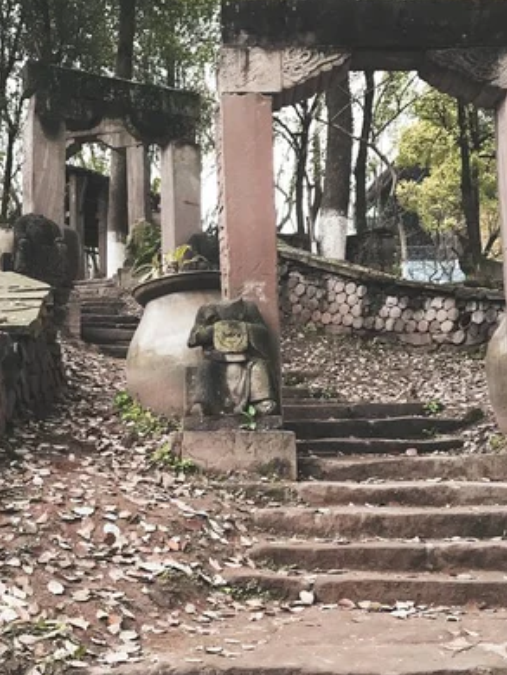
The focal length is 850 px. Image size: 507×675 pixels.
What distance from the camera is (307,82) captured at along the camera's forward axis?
6422 millimetres

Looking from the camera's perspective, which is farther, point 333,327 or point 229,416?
point 333,327

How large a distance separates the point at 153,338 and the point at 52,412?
3.26ft

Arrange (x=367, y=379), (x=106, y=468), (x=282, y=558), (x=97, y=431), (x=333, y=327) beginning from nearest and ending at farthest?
(x=282, y=558), (x=106, y=468), (x=97, y=431), (x=367, y=379), (x=333, y=327)

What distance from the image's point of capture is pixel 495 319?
1117 cm

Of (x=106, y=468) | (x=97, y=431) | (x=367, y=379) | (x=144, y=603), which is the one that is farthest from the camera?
(x=367, y=379)

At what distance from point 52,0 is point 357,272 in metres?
12.9

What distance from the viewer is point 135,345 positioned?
6.85 m

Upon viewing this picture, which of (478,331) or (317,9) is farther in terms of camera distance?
(478,331)

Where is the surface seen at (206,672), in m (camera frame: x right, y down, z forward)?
(-0.17, 1.24, 3.07)

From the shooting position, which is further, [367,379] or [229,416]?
[367,379]

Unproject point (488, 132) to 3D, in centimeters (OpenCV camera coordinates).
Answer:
(612, -530, 2257)

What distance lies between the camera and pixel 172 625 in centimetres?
363

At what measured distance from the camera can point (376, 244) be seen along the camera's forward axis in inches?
754

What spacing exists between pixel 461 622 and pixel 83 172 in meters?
19.9

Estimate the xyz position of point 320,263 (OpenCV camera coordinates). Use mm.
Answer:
(954, -1031, 12118)

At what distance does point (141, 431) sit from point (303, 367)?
4423mm

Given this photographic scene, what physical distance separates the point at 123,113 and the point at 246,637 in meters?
10.8

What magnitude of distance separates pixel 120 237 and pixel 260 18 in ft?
40.1

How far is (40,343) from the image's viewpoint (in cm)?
687

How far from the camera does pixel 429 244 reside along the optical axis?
25814mm

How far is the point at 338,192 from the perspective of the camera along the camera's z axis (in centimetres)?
1511

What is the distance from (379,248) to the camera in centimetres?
1912
